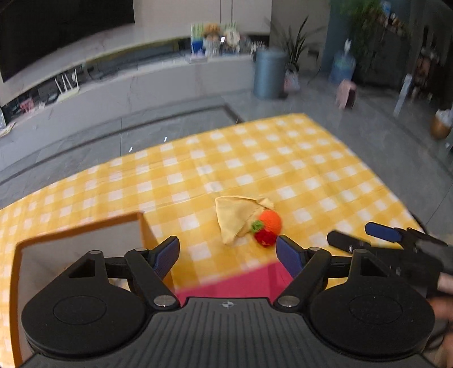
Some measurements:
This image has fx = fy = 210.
### Tell me the distance between the yellow checked cloth seen at x=285, y=160 and the orange crocheted ball seen at x=271, y=219. In centimeters, please.
17.2

### What's the end-to-end length of the orange crocheted ball in centimeters?
3.8

### From where this photo was taken, how far away is the orange crocheted ball in centimeters?
29.3

